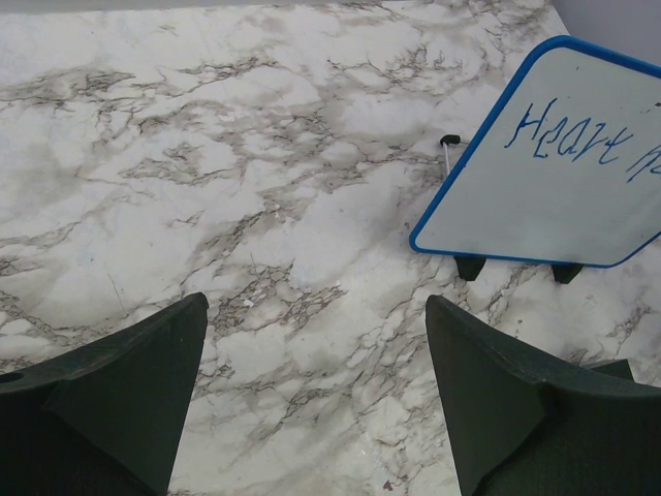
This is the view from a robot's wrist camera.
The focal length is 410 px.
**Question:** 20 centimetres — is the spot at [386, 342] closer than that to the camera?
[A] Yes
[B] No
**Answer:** [B] No

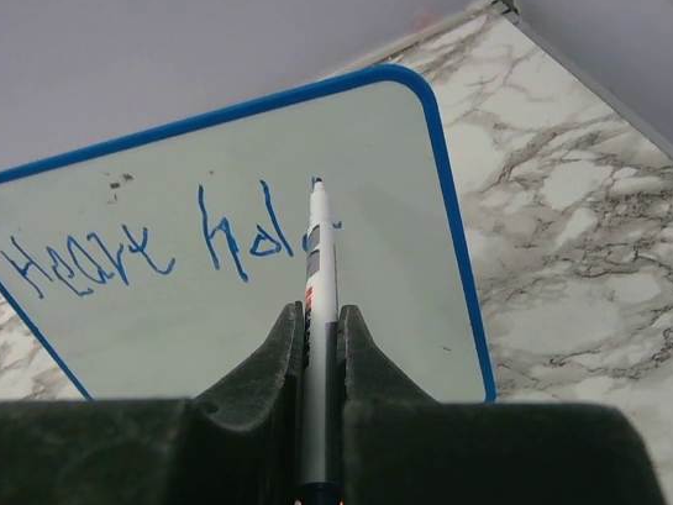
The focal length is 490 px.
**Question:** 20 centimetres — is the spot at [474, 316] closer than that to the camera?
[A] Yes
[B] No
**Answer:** [B] No

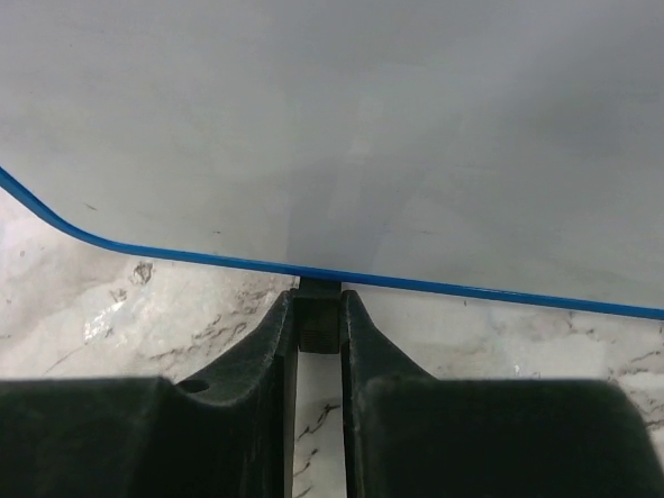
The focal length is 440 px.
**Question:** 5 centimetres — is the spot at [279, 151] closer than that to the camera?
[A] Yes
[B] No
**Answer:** [B] No

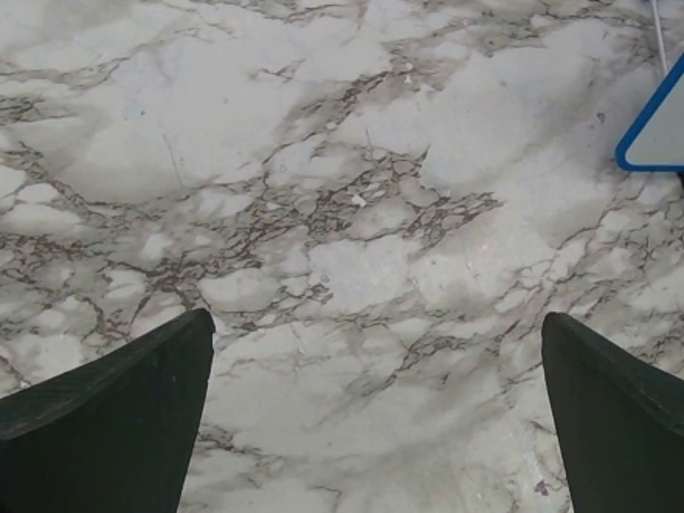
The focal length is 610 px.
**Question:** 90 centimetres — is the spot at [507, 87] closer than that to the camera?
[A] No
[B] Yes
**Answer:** [B] Yes

